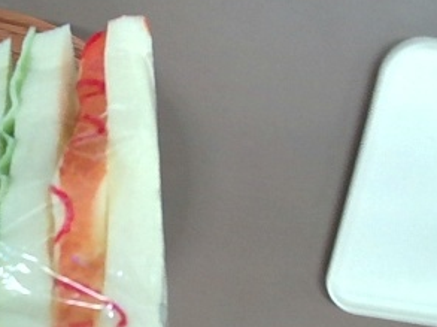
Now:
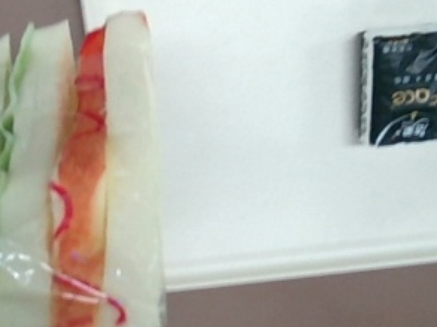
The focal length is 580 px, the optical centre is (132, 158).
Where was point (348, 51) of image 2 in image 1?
out of view
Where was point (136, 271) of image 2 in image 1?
moved
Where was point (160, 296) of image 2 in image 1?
moved
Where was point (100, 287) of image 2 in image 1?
moved
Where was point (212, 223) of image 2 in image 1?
[397, 270]
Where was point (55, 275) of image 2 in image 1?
moved
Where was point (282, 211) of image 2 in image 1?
out of view
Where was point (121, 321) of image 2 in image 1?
moved
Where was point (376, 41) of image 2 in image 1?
out of view
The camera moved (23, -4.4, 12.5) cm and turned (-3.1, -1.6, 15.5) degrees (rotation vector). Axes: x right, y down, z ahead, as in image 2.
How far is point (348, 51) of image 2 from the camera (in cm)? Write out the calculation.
In image 1: out of view, so can't triangulate
Estimated depth ≈ 38.6 cm
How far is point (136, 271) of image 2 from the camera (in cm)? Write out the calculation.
In image 1: it moved, so can't triangulate
Estimated depth ≈ 11.6 cm
